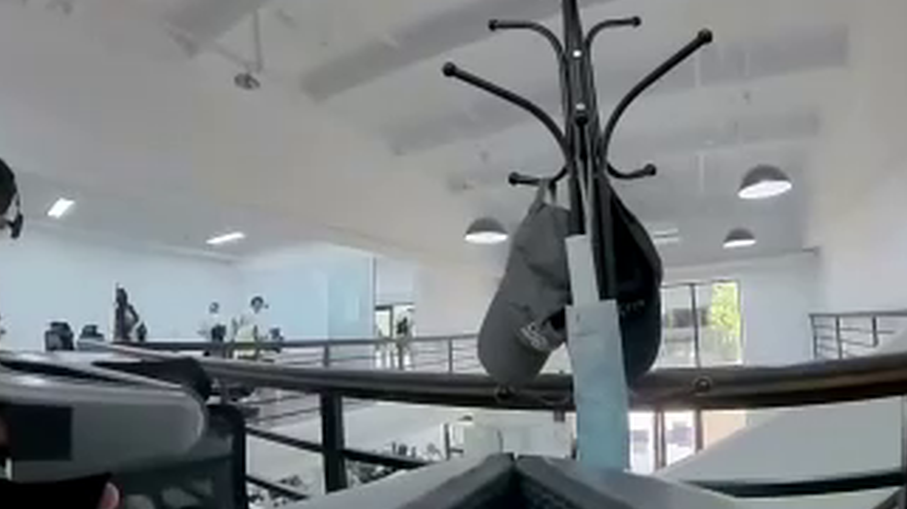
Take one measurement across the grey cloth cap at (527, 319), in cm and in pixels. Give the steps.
Actual span ≈ 26.6 cm
Edge pixels: (504, 384), (564, 216)
Span in the image = √((564 − 504)² + (384 − 216)²) = 178 px
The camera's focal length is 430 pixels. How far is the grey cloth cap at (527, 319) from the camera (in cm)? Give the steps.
Distance from the camera = focal length × actual span ÷ span in the image = 430 × 26.6 ÷ 178 = 64.3 cm
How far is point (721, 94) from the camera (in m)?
4.298
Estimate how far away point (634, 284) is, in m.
0.605
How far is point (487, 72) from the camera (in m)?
4.262
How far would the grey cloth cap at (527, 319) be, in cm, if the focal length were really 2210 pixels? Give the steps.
Distance from the camera = focal length × actual span ÷ span in the image = 2210 × 26.6 ÷ 178 = 330.3 cm
